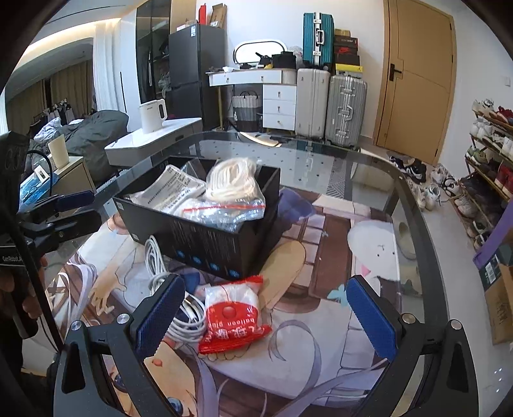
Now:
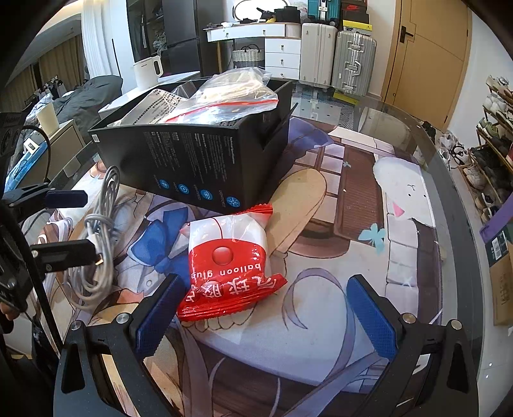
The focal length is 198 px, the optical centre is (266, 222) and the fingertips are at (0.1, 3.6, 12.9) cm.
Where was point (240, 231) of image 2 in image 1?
[241, 296]
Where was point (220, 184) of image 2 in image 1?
[225, 262]
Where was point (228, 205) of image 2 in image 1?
[231, 275]
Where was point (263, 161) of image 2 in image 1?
[256, 242]
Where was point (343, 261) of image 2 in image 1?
[314, 315]
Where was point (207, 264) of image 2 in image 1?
[218, 318]
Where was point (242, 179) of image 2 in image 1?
[241, 260]
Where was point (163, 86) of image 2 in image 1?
[174, 157]
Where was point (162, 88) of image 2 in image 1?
[174, 163]
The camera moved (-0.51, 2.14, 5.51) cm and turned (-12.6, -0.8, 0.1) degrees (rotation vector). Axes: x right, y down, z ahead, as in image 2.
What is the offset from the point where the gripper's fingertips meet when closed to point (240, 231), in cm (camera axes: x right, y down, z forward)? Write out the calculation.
Match in image 1: (241, 296)
Lens distortion: too large to triangulate
Depth ≈ 11.2 cm
Right of the camera = (x − centre x) × depth / focal length = (240 − 266) × 11.2 / 198 = -1.5 cm
Down from the camera = (y − centre y) × depth / focal length = (231 − 222) × 11.2 / 198 = 0.5 cm
From the fingertips = (right, down, depth) − fingertips = (-1.5, 0.5, 11.2) − (0.1, 3.6, 12.9) = (-1.6, -3.1, -1.7) cm
Would the fingertips close on that exact spot? no
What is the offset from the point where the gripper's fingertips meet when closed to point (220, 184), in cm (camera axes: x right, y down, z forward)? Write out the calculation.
Match in image 1: (225, 262)
Lens distortion: too large to triangulate
Depth ≈ 12.0 cm
Right of the camera = (x − centre x) × depth / focal length = (220 − 266) × 12.0 / 198 = -2.8 cm
Down from the camera = (y − centre y) × depth / focal length = (184 − 222) × 12.0 / 198 = -2.3 cm
From the fingertips = (right, down, depth) − fingertips = (-2.8, -2.3, 12.0) − (0.1, 3.6, 12.9) = (-2.9, -5.9, -0.9) cm
Would the fingertips close on that exact spot? no
